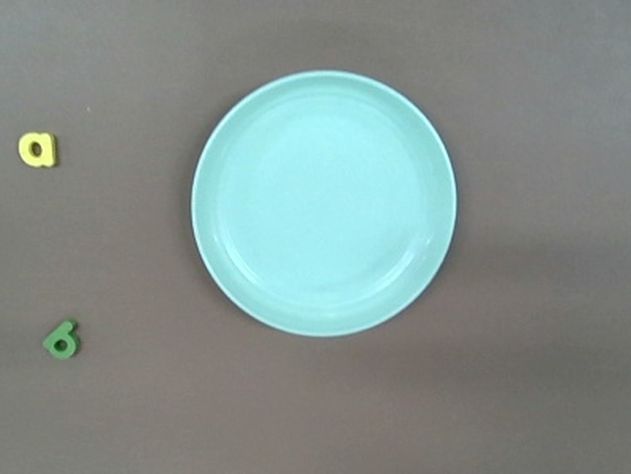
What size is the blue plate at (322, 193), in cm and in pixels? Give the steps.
Real size ≈ 19.9 cm
Opposite edges: (324, 71), (324, 335)
Size in pixels = 335 − 71 = 264 px
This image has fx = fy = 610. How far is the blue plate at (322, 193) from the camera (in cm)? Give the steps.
Depth = focal length × real size ÷ size in pixels = 610 × 19.9 ÷ 264 = 46.0 cm
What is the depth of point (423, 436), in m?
0.540
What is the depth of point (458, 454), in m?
0.546
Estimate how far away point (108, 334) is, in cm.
51.2
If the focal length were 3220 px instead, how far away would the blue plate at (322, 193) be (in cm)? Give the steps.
Depth = focal length × real size ÷ size in pixels = 3220 × 19.9 ÷ 264 = 242.7 cm
